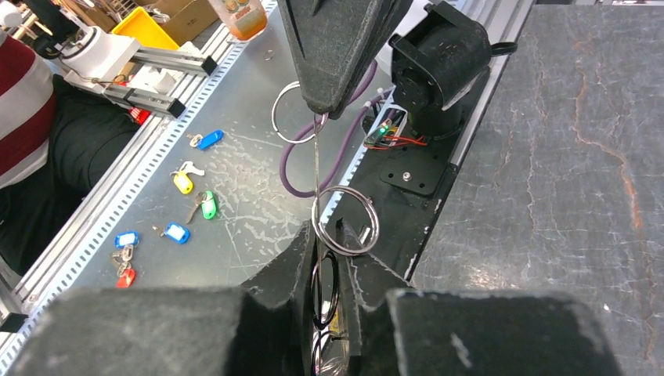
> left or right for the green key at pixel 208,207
Left
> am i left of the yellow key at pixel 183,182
No
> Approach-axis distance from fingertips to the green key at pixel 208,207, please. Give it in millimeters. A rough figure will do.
207 mm
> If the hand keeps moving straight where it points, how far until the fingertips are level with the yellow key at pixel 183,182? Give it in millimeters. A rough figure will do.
262 mm
